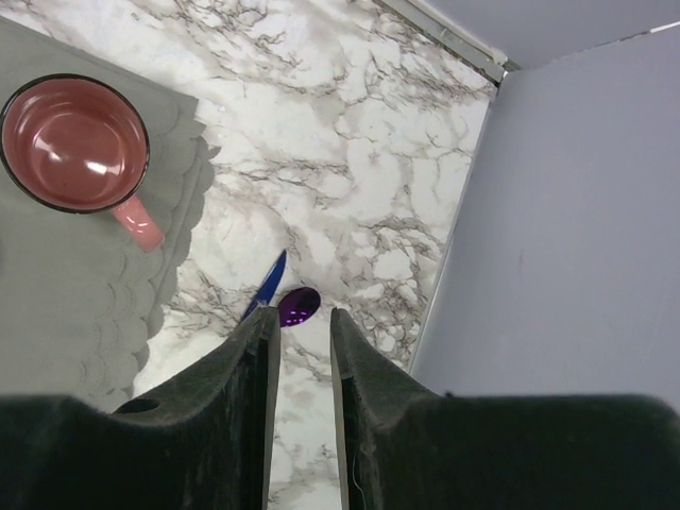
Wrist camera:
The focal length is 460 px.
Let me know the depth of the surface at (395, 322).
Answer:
Estimated at 22.9in.
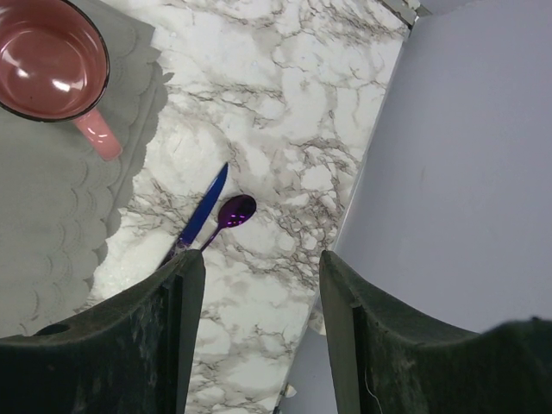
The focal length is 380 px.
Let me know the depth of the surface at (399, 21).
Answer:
Estimated at 22.5in.
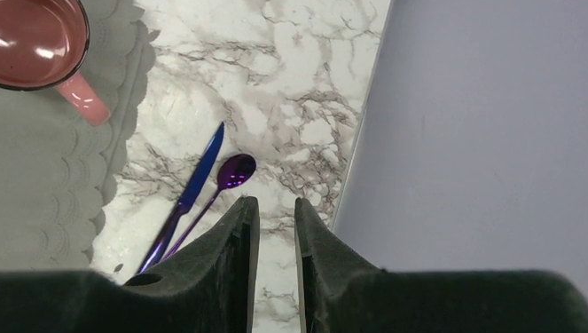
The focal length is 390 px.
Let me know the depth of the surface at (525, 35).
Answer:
Estimated at 18.2in.
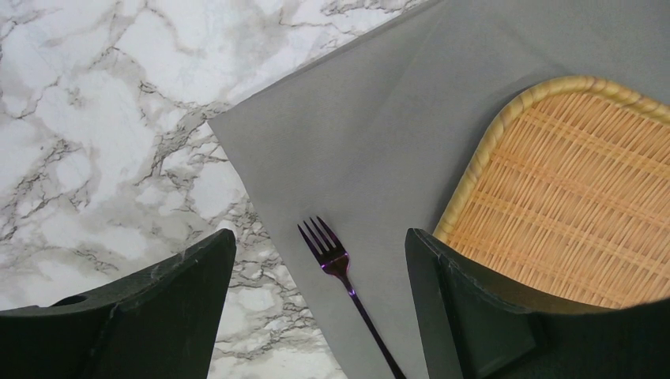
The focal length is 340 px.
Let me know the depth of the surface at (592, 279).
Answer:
Estimated at 10.3in.
